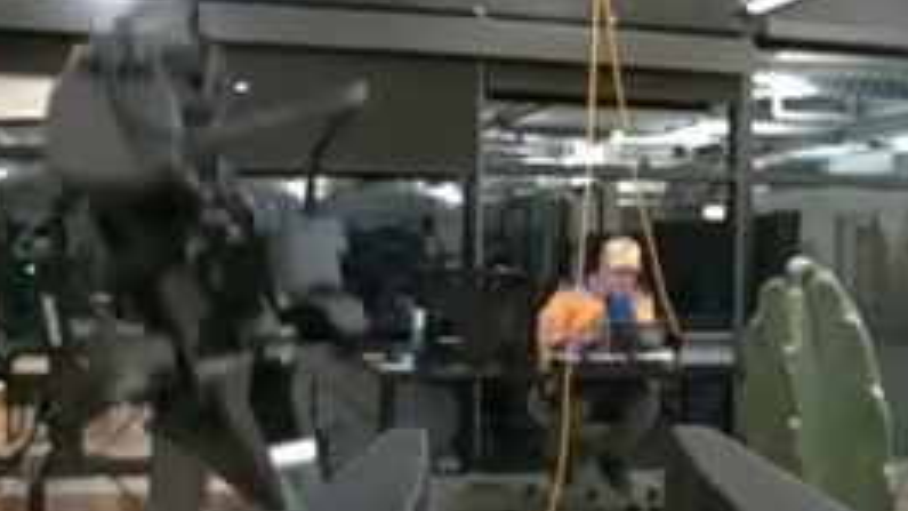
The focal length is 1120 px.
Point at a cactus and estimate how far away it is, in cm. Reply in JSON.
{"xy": [810, 396], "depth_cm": 47.7}
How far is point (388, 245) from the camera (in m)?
5.039
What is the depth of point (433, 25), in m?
5.120
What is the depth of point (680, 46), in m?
5.367
